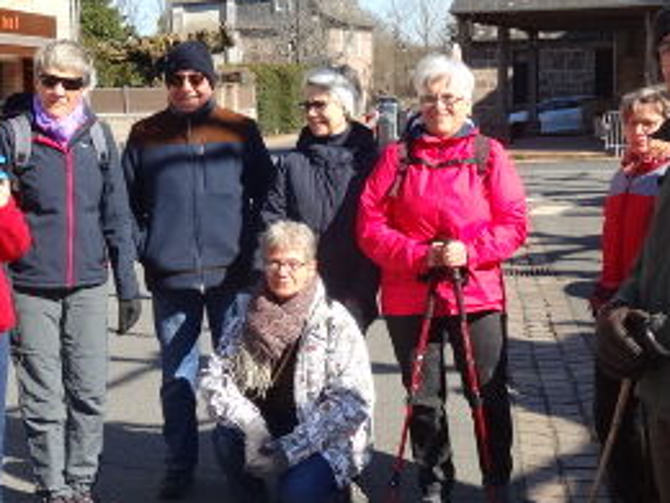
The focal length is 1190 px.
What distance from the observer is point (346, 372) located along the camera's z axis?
4664 mm

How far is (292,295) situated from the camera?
4.73m

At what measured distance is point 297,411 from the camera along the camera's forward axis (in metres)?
4.72

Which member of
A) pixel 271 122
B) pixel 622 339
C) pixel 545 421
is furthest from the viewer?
pixel 271 122

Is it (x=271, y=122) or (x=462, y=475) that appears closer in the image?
(x=462, y=475)

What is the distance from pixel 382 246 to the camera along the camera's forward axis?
4.72 metres

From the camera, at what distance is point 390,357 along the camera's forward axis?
26.1 ft

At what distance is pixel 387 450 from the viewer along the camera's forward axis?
5.89m

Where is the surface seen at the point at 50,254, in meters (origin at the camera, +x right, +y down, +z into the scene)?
(-1.15, 0.01, 4.78)

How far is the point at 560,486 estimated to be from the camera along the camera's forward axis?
539 cm

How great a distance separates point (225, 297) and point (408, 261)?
1016 mm

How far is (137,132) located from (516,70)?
35.1 metres

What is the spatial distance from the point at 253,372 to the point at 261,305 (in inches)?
10.7

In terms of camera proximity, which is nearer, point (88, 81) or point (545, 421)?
point (88, 81)

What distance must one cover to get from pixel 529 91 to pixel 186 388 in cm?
3342

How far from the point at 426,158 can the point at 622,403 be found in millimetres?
1515

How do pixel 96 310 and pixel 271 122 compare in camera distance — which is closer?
pixel 96 310

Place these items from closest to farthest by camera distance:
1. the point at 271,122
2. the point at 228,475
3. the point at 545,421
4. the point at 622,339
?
the point at 622,339 → the point at 228,475 → the point at 545,421 → the point at 271,122

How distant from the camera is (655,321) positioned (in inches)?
107

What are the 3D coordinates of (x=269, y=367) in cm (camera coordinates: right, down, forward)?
(-26, 47, 475)

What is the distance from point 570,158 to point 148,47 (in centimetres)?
1388

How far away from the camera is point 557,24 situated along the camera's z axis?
31.5 m

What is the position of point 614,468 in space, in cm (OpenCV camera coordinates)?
(113, 88, 477)
